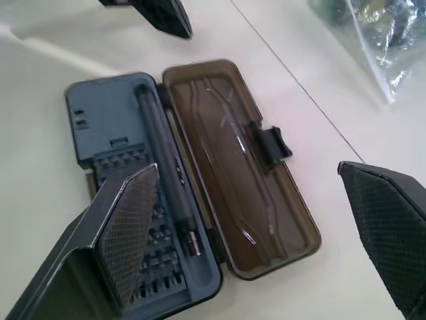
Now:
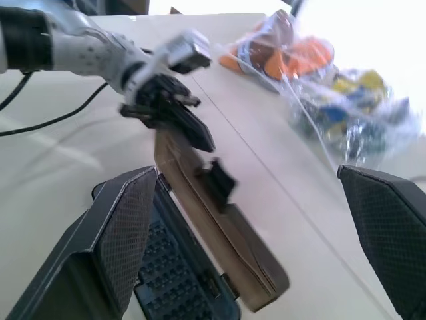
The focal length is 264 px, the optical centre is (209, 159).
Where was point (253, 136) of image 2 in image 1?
[265, 20]
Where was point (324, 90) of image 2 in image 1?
out of view
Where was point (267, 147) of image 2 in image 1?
[282, 34]
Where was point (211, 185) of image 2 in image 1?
moved
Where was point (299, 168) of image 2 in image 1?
[322, 60]
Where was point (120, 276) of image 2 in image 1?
on the gripper
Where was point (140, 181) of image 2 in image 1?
on the gripper
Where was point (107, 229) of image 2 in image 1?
on the gripper
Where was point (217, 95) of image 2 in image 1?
out of view
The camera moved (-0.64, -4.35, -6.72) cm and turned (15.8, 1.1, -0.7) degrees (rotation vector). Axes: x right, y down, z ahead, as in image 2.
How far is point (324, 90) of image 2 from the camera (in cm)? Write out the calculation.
Same point in image 1: out of view, so can't triangulate
Estimated depth ≈ 50.9 cm
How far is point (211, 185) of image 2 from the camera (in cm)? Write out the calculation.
Same point in image 1: it moved, so can't triangulate
Estimated depth ≈ 26.4 cm
